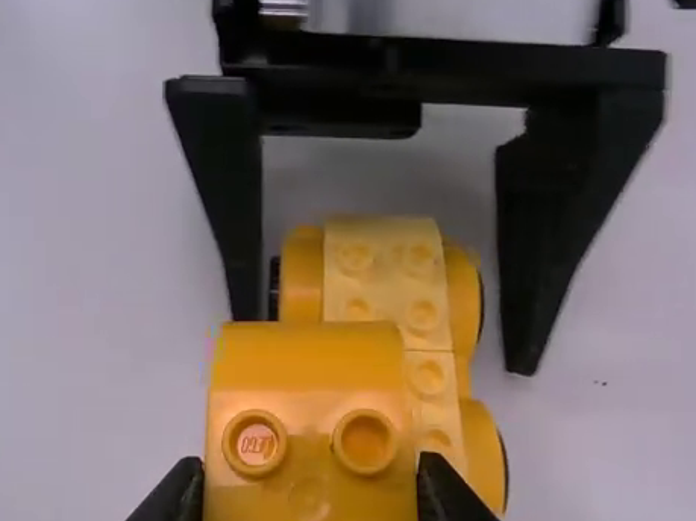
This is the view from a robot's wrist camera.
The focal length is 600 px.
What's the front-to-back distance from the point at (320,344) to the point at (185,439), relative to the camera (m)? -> 0.067 m
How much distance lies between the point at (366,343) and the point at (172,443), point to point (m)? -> 0.092 m
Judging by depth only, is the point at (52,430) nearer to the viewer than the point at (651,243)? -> yep
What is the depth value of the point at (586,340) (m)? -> 0.197 m
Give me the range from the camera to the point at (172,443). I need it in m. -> 0.166 m
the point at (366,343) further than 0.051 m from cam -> yep
